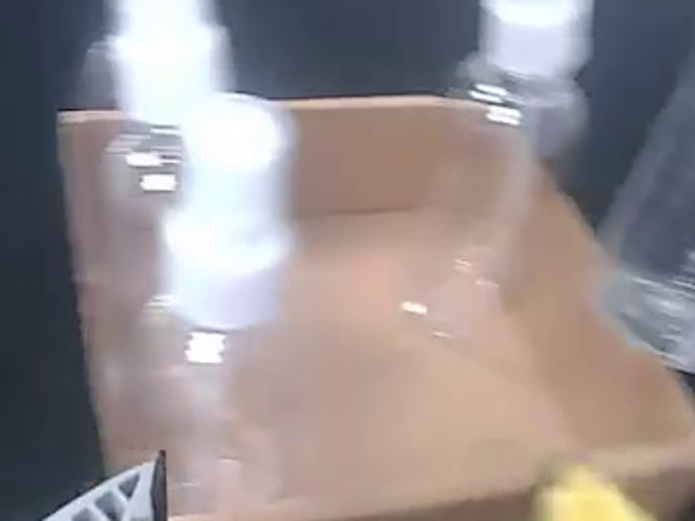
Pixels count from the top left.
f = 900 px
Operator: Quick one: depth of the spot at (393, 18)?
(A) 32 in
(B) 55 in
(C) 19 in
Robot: C
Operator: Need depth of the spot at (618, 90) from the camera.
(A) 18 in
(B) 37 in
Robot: A
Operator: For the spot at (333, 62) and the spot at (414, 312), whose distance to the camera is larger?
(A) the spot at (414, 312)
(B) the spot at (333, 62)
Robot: B
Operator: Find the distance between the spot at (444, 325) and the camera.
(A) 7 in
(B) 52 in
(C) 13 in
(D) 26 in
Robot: C
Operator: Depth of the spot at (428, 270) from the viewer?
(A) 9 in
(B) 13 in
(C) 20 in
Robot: B
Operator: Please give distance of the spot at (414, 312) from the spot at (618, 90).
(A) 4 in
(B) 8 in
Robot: B
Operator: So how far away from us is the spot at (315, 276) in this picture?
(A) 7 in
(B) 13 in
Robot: B
